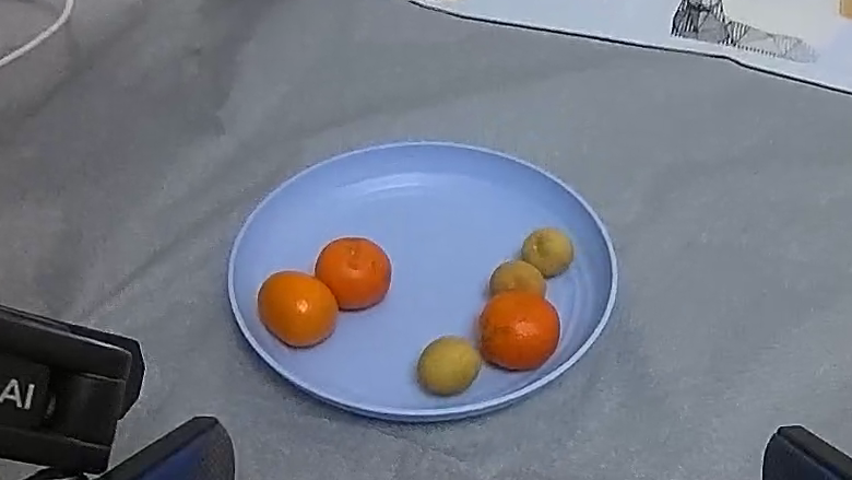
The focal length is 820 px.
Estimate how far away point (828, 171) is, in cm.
51.6
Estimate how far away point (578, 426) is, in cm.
36.6
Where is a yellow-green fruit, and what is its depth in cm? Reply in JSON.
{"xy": [449, 363], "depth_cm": 36.8}
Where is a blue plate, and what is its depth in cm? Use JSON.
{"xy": [449, 210], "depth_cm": 46.6}
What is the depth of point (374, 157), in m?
0.477
